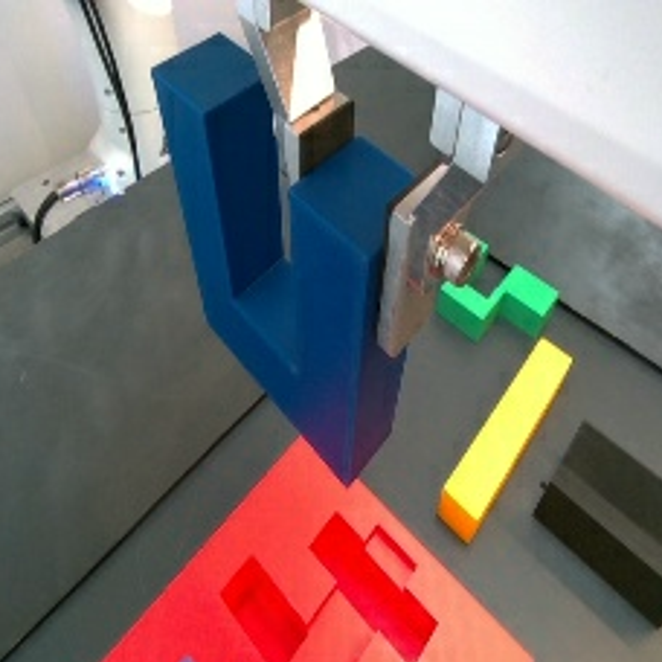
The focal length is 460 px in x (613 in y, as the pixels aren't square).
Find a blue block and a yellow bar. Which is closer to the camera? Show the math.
Blue block: at (303, 326), depth ≈ 16.4 cm
Yellow bar: at (471, 489), depth ≈ 41.5 cm
Depths: 16.4 < 41.5
Answer: blue block
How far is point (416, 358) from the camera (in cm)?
54.5
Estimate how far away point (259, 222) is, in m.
0.20
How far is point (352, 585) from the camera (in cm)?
40.1
